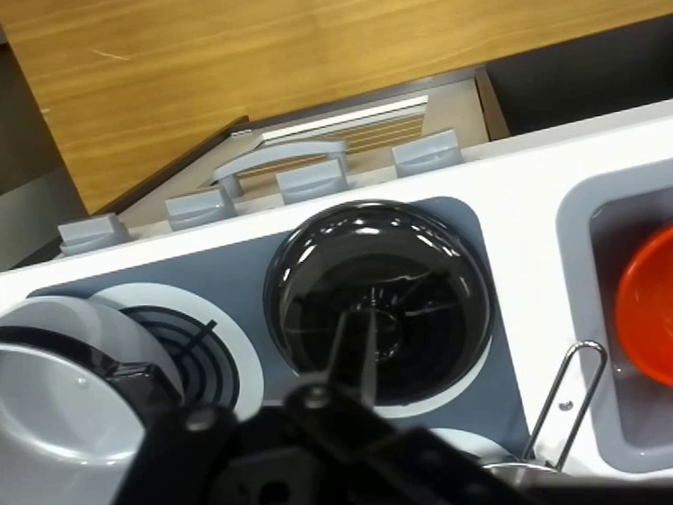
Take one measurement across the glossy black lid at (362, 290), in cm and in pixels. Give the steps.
Real span ≈ 11.9 cm
Edges: (276, 255), (488, 342)
Apparent span = sqrt((488 - 276)^2 + (342 - 255)^2) = 229 px
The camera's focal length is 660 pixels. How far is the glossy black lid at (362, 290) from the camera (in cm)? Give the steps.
Depth = focal length * real span / apparent span = 660 * 11.9 / 229 = 34.3 cm
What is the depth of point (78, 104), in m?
0.816
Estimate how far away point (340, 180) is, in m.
0.345
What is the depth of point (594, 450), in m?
0.374
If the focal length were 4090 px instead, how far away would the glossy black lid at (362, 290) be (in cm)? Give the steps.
Depth = focal length * real span / apparent span = 4090 * 11.9 / 229 = 212.5 cm
